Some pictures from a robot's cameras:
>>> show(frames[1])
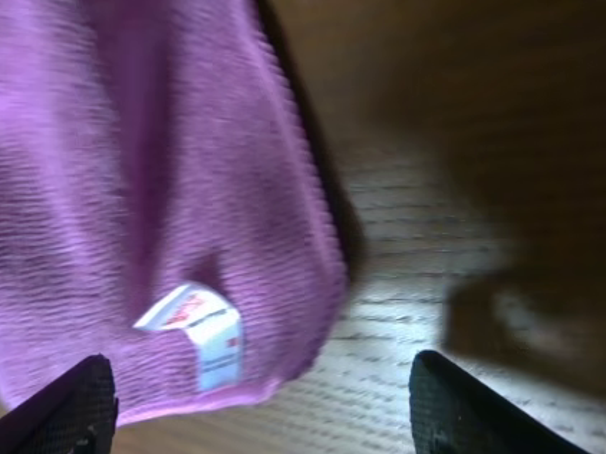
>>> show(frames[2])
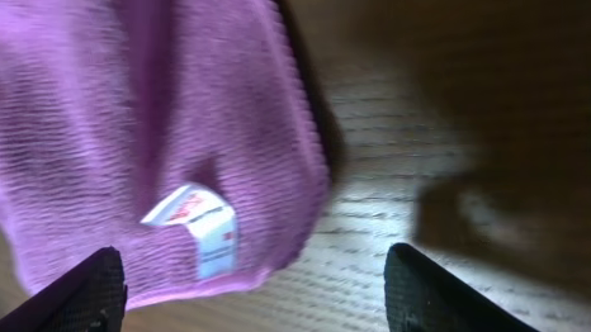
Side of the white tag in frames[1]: left.
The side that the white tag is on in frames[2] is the left.
